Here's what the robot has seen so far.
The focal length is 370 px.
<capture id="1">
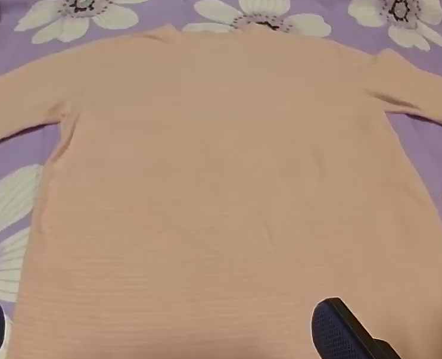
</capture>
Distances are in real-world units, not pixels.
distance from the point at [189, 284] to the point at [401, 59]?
~0.459 m.

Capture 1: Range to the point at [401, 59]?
~0.492 m.

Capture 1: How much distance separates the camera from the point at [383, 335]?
~0.248 m.

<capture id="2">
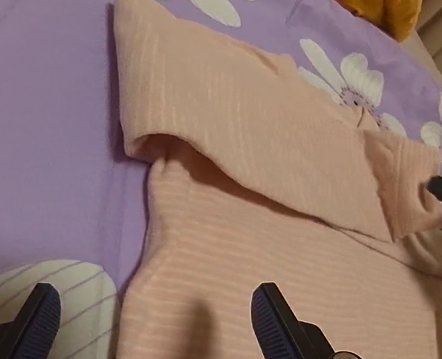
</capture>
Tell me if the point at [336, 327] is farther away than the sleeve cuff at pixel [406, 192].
No.

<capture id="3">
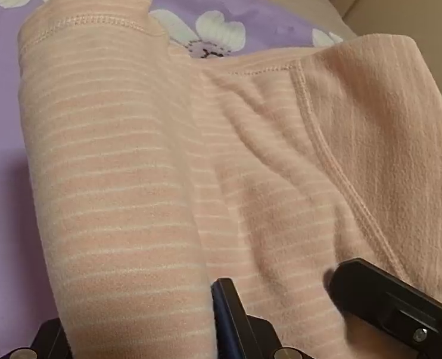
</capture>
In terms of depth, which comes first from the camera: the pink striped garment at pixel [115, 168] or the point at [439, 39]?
The pink striped garment at pixel [115, 168].

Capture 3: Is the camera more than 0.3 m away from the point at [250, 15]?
Yes.

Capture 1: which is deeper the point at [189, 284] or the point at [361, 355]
The point at [189, 284].

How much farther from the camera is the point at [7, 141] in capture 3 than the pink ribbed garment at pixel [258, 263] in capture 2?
0.057 m.

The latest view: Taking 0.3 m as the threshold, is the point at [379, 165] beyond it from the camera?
No.

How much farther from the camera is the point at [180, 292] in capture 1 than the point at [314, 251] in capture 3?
0.121 m.

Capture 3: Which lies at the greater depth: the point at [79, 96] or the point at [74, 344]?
The point at [79, 96].

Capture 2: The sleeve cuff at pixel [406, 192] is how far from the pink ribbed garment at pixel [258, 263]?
~0.183 m.

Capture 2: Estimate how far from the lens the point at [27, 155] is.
~0.149 m.

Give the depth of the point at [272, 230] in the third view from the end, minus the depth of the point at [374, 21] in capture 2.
-0.220 m.

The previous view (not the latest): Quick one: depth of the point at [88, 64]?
~0.204 m.

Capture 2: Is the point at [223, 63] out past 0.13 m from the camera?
Yes.

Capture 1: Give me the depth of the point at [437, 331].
~0.251 m.

